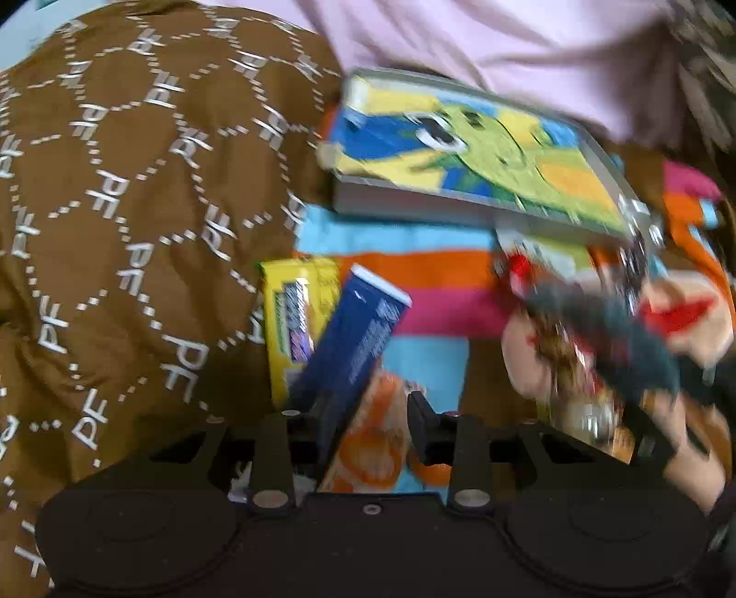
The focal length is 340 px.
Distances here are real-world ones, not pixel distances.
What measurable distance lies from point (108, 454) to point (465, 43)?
528 millimetres

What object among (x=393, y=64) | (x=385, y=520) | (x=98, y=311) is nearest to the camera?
(x=385, y=520)

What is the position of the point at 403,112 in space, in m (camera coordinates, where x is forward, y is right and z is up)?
(0.355, 0.036, 0.245)

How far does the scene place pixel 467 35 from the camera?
1.042 ft

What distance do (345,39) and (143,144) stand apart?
0.282 m

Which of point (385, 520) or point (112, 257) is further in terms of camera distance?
point (112, 257)

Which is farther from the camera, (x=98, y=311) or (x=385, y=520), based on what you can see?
(x=98, y=311)

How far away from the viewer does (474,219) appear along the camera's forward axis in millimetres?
259

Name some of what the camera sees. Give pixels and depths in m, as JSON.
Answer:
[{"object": "wrapper", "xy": [558, 354], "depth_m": 0.243}, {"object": "tray", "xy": [460, 152], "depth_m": 0.327}, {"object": "dark blue snack packet", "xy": [354, 340], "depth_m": 0.209}, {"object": "yellow packet", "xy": [294, 317], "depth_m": 0.210}, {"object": "orange-patterned packet", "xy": [377, 441], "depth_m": 0.170}]

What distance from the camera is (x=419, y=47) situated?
32.4 cm

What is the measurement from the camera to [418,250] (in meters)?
0.272

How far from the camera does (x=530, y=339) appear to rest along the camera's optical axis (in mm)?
248

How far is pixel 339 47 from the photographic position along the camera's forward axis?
31.8cm

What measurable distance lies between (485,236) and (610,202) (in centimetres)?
23.0

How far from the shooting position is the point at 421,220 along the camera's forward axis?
26.7cm

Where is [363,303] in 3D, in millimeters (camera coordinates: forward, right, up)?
(220, -6, 10)

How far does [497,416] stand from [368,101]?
0.362 m

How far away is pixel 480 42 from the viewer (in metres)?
0.323
